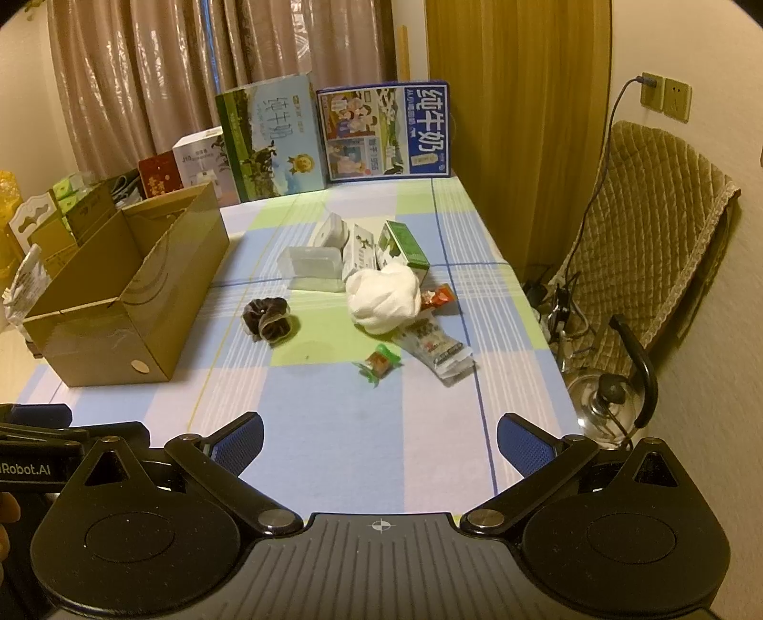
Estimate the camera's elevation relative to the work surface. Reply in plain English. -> The camera is at 28.4 centimetres.
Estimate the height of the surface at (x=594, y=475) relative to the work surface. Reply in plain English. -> It's 20.3 centimetres up.
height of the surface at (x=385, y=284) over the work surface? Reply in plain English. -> Its height is 5.9 centimetres.
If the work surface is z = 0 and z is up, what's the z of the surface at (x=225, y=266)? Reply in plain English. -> It's 0.0 centimetres up.
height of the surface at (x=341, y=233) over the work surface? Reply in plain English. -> Its height is 4.6 centimetres.
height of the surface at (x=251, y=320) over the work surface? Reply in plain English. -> It's 2.6 centimetres up.
